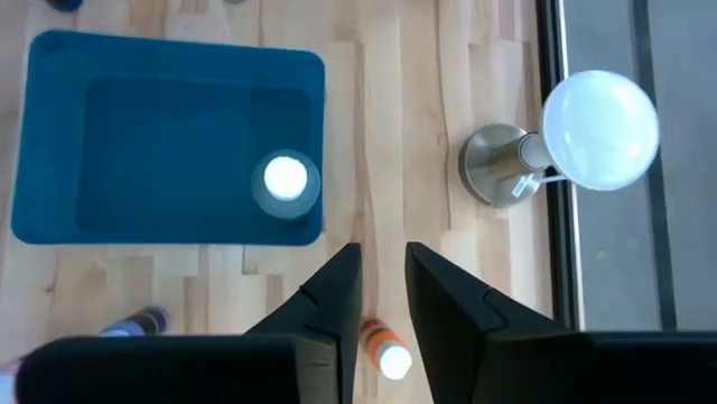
| closer to viewer the spot at (441, 52) vs the spot at (424, 267) | The spot at (424, 267) |
| closer to viewer the spot at (262, 84) vs the spot at (663, 163) | The spot at (262, 84) |
| closer to viewer the spot at (565, 159) vs the spot at (253, 363) | The spot at (253, 363) |
| the spot at (151, 149) distance from viewpoint | 37.9 cm |
